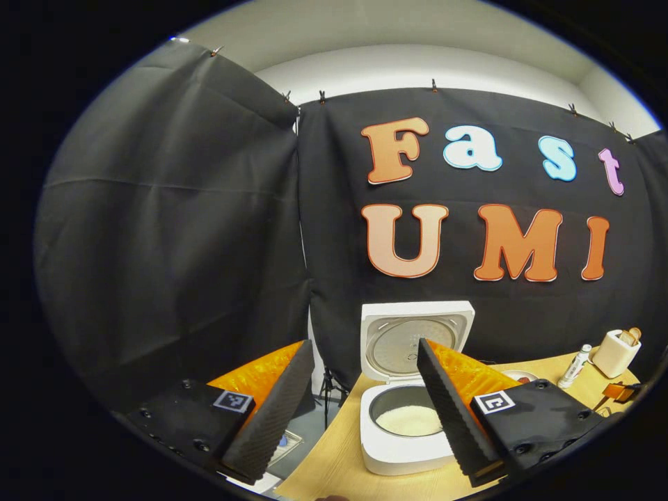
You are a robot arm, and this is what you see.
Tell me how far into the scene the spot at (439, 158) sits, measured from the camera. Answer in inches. Approximately 27.5 in.
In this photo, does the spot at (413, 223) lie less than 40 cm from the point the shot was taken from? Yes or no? no
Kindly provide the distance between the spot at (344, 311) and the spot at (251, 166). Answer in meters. They're about 0.784 m apart.
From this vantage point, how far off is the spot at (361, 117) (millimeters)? Depth: 820 mm.
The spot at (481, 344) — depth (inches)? 26.3 in, roughly.
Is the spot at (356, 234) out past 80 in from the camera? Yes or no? no
